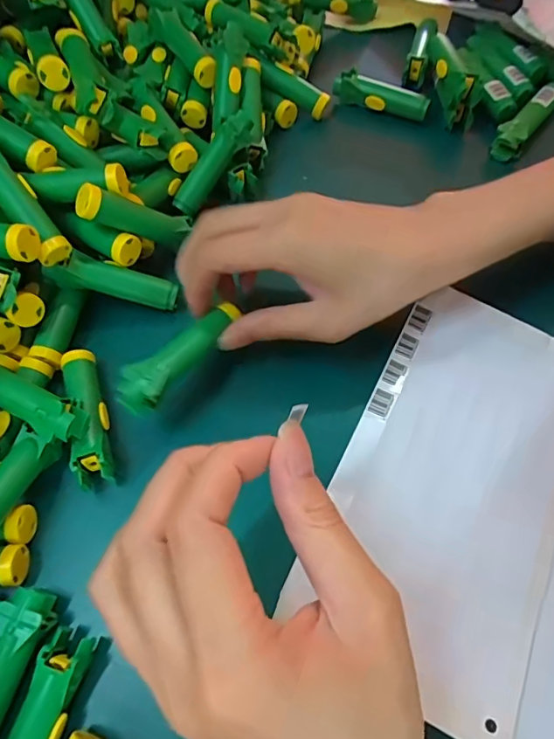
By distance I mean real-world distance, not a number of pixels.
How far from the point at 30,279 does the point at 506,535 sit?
1.017 ft

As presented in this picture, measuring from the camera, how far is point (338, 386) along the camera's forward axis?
28.6 cm

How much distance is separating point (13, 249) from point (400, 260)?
20.0 centimetres

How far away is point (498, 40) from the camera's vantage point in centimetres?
41.5

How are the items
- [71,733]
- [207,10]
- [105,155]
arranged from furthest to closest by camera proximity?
[207,10] → [105,155] → [71,733]

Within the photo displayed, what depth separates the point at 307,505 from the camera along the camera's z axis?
164mm

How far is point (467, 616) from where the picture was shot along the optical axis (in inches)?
9.38

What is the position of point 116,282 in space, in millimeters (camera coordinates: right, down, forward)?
(-98, -53, 302)

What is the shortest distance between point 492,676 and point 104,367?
0.260 metres

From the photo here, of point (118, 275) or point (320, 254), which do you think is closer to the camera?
point (320, 254)

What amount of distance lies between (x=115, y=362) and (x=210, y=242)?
10.5 cm

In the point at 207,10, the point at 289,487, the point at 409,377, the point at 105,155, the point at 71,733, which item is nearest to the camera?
the point at 289,487

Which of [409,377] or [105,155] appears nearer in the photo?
[409,377]

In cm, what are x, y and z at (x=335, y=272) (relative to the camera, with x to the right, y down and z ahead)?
(2.9, -4.8, 24.3)

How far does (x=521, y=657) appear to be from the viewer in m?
0.226

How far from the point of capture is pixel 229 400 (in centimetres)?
28.7

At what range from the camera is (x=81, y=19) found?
1.170ft

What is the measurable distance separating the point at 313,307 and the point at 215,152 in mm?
153

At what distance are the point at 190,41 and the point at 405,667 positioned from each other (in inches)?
16.37

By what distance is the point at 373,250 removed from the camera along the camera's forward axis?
0.240 metres

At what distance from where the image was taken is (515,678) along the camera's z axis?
0.726 ft

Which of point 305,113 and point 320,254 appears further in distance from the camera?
point 305,113

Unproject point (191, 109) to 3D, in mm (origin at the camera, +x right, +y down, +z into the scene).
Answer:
(-63, -192, 366)
